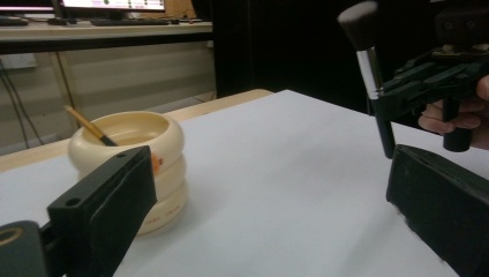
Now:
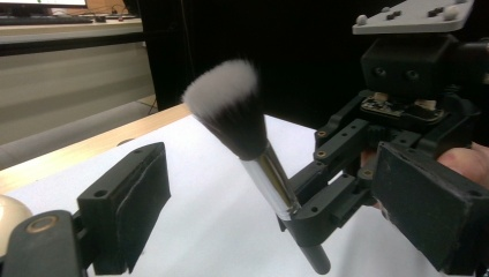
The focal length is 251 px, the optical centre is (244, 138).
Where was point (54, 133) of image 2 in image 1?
hidden
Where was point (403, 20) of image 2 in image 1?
out of view
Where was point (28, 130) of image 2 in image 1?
[110, 113]
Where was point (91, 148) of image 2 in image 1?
[181, 116]
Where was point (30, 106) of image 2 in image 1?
[114, 93]
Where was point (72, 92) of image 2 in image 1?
[146, 84]
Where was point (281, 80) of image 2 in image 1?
[339, 80]
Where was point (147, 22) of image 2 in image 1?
[216, 23]
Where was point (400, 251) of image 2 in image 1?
hidden
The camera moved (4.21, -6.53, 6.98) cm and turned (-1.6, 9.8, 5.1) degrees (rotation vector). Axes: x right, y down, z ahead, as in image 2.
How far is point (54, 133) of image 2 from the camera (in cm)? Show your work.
Same point in image 1: hidden, so can't triangulate
Depth ≈ 146.0 cm
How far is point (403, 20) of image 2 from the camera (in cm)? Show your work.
Same point in image 1: out of view, so can't triangulate
Depth ≈ 13.8 cm
